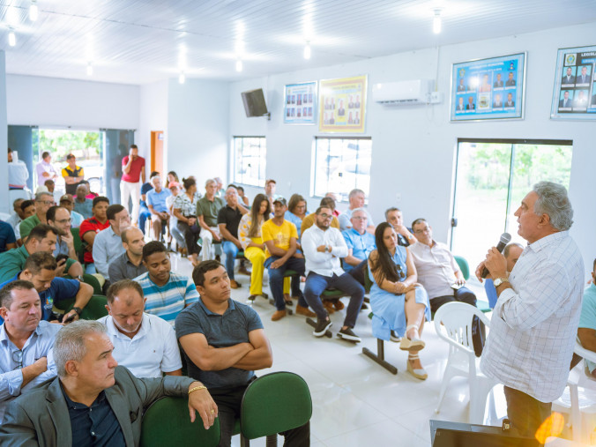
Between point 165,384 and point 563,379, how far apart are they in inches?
69.8

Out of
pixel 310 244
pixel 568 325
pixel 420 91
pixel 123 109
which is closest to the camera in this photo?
pixel 568 325

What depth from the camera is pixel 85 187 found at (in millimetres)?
7801

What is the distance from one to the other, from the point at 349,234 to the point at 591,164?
2.63m

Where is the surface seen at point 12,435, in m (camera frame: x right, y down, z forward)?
(-0.97, 0.73, 1.74)

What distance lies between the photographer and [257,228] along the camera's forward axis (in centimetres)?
642

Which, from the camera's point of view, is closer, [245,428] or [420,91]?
[245,428]

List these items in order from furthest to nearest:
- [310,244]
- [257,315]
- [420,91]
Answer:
[420,91]
[310,244]
[257,315]

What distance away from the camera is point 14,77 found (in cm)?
1159

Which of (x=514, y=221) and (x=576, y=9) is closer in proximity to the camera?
(x=576, y=9)

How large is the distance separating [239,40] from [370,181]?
288 centimetres

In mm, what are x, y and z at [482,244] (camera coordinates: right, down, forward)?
(2452, 281, 6649)

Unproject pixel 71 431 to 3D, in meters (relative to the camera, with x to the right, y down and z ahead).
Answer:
(-0.84, 0.77, 1.89)

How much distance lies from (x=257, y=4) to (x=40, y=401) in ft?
14.0

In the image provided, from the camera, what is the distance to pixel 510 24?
5.32 metres

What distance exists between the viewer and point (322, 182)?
938 cm

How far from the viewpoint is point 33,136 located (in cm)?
1195

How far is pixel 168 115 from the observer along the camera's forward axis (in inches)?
448

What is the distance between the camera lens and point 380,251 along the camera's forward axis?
4527 millimetres

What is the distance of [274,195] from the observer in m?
9.03

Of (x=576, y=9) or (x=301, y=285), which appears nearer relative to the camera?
(x=576, y=9)

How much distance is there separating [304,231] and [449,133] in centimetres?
253

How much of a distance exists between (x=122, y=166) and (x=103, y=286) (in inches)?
368
